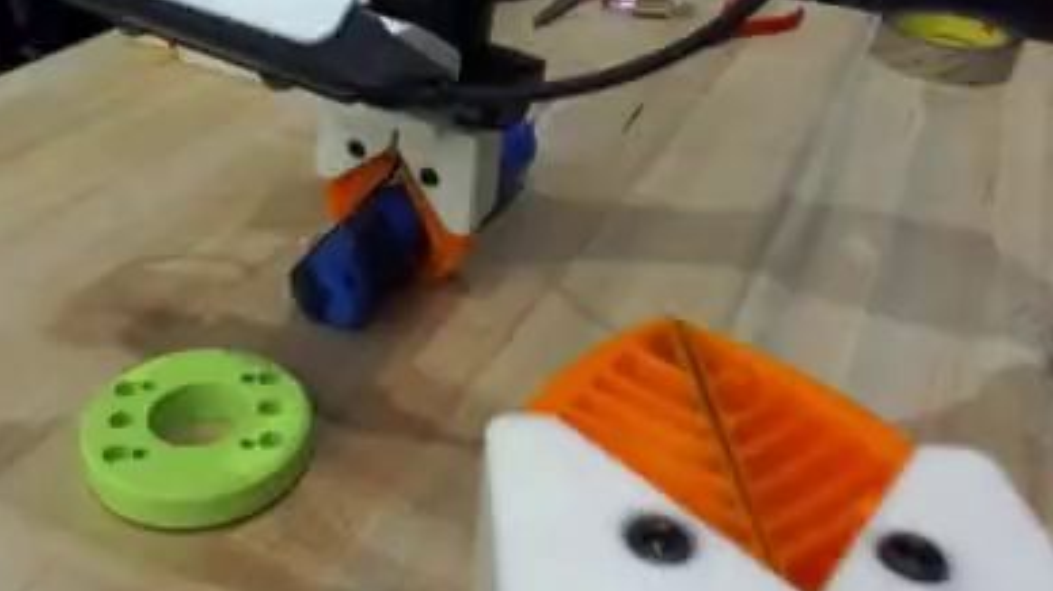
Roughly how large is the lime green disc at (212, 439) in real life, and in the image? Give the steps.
Actual size ≈ 8.5 cm
Endpoints: (82, 439), (308, 439)
Size in pixels = 308 - 82 = 226 px
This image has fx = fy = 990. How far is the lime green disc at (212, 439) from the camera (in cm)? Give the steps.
Depth = focal length × actual size / size in pixels = 990 × 8.5 / 226 = 37.2 cm
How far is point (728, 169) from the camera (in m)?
0.628
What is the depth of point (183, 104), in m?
0.683
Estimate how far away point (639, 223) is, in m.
0.566
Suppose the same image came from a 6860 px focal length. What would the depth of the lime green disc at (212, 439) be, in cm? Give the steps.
Depth = focal length × actual size / size in pixels = 6860 × 8.5 / 226 = 258.0 cm
